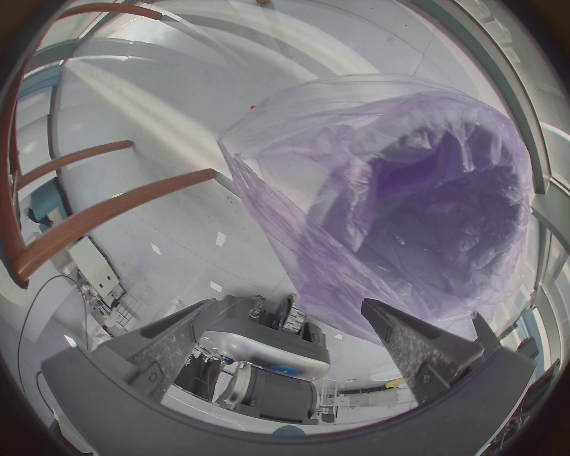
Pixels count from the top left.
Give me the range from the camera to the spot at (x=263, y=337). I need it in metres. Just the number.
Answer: 0.358
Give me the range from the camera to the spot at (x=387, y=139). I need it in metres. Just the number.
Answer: 0.233
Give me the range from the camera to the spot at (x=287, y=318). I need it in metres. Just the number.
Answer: 0.423
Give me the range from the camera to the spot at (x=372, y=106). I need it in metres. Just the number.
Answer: 0.209
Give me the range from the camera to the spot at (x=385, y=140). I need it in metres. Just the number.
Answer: 0.234
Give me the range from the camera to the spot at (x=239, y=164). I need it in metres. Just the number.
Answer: 0.327
